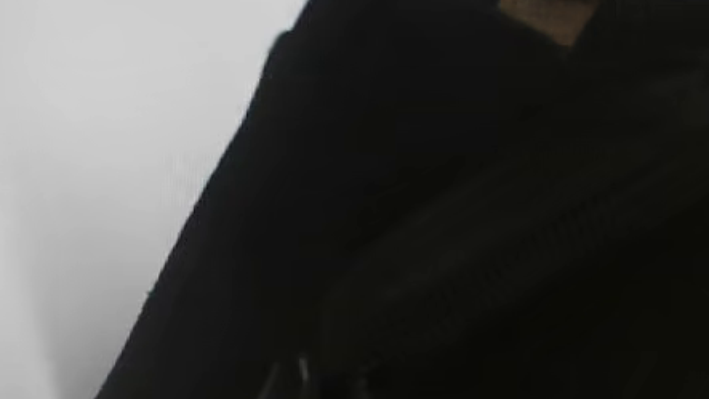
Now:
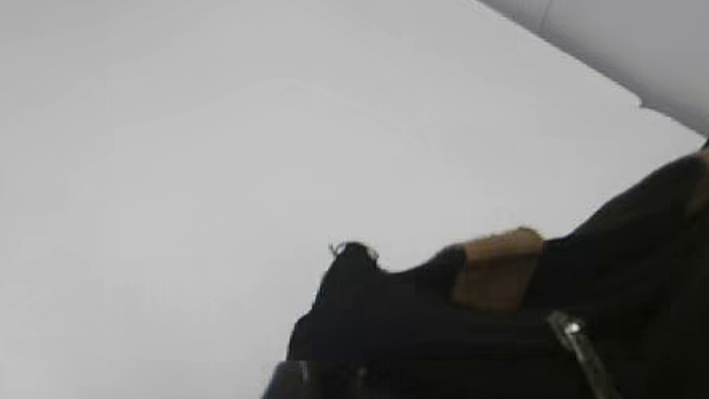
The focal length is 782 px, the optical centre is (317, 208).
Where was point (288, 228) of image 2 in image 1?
[256, 17]
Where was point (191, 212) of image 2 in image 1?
out of view
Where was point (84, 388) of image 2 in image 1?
out of view
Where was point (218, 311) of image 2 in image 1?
[162, 93]
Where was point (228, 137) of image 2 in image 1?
out of view
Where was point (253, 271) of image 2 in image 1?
[209, 57]
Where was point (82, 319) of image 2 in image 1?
out of view
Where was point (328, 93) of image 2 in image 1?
out of view
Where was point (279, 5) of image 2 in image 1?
out of view
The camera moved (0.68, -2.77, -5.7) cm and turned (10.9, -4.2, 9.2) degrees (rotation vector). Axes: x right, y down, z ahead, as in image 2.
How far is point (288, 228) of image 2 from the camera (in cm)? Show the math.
Match in image 1: (256, 17)
Lens distortion: small
Corrected for the turn = (256, 17) rotated by (-10.9, 4.2, -9.2) degrees = (297, 177)
Disparity in y = 177 - 228 = -51 px
Pixels from centre = 177 - 208 = -31 px
Depth = (focal length * move down - pixels from centre * move ahead) / disparity = (782 * (-2.77) - (-31) * (-5.7)) / (-51) = (-2166.14 - 176.7) / (-51) = -2342.84 / (-51) = 45.9 cm
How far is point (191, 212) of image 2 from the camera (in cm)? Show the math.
Match in image 1: out of view, so can't triangulate
Depth by eye ~ 46.2 cm
